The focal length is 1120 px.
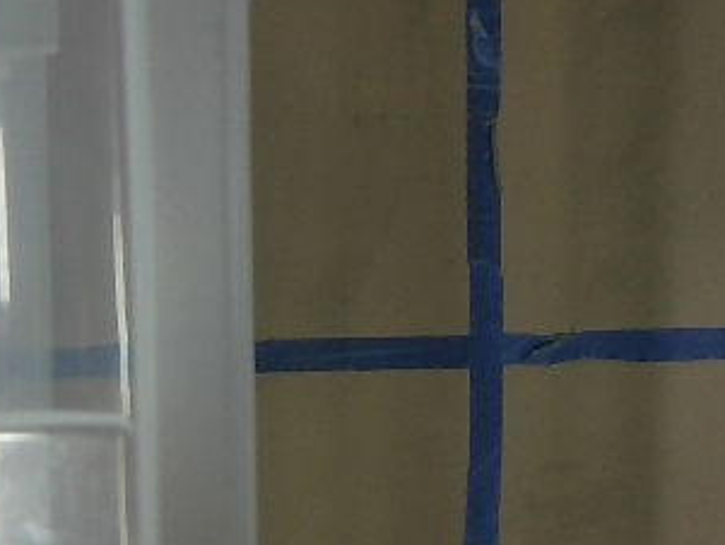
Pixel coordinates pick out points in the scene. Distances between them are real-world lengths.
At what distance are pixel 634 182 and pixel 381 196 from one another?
73 millimetres

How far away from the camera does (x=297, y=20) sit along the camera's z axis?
12.26 inches

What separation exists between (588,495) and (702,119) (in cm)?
11.7

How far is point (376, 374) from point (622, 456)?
0.078 meters

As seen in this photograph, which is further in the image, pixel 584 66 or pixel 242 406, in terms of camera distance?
pixel 584 66

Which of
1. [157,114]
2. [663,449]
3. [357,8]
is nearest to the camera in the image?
[157,114]

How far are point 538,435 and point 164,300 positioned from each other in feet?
0.668

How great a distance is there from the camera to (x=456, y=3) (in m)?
0.311

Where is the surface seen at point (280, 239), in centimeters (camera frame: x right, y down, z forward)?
(-2.3, -0.9, 32.3)

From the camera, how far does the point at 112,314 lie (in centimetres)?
32.1

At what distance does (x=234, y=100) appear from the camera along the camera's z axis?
15.2cm

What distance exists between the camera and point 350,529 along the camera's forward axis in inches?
13.34

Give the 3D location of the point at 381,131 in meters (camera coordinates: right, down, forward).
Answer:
(0.005, -0.040, 0.317)

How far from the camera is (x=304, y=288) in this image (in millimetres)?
325

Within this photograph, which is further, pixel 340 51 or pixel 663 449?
pixel 663 449

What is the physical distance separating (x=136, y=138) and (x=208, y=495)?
0.050 meters

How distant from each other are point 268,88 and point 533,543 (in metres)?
0.157

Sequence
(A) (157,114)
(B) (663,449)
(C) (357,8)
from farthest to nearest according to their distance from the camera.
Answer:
(B) (663,449), (C) (357,8), (A) (157,114)

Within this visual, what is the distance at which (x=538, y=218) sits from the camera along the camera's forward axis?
1.059 ft

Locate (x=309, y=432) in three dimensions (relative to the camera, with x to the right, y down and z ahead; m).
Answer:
(-0.016, 0.047, 0.333)

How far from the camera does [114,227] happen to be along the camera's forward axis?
0.316 m

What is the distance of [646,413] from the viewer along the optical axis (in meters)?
0.334

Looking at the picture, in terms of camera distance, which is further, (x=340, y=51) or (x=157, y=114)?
(x=340, y=51)
